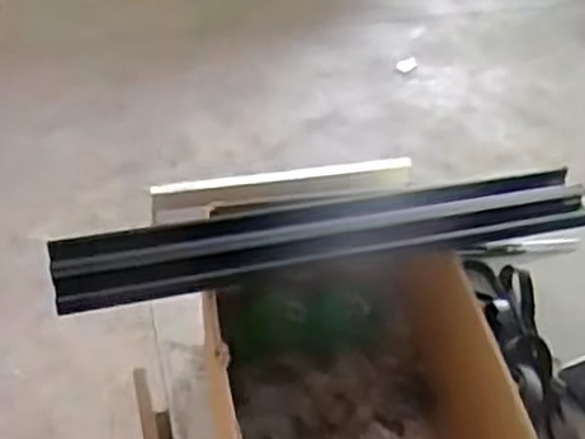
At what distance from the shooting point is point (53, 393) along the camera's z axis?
1.695 m

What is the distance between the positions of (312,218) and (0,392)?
1.152 metres

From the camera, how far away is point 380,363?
0.858 metres

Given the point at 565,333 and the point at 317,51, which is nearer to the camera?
the point at 565,333

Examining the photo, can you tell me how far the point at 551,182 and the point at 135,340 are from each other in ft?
3.572

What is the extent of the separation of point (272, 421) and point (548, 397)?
302 millimetres

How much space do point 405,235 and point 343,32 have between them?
1.979 meters

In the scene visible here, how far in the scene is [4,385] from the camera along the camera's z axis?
1.719 metres

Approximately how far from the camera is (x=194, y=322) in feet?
3.087

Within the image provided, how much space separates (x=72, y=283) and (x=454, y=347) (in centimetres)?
37.1

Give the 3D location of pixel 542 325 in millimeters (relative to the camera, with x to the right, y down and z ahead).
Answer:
(304, 129, 1014)

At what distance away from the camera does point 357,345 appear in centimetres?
86.1

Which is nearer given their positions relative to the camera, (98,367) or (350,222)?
(350,222)

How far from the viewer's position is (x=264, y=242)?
2.530 feet

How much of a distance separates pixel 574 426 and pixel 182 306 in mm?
447

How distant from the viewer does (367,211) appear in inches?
32.11

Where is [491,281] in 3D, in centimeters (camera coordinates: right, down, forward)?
(24.5, 7.6, 103.0)

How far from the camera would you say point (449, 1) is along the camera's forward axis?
9.247ft

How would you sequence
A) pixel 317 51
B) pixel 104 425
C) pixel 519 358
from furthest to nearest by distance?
pixel 317 51
pixel 104 425
pixel 519 358

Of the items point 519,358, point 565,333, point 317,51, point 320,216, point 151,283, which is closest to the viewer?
point 151,283

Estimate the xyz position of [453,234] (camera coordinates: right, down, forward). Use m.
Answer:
(0.156, 0.014, 0.813)

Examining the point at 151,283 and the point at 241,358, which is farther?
the point at 241,358

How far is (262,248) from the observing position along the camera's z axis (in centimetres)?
76.7
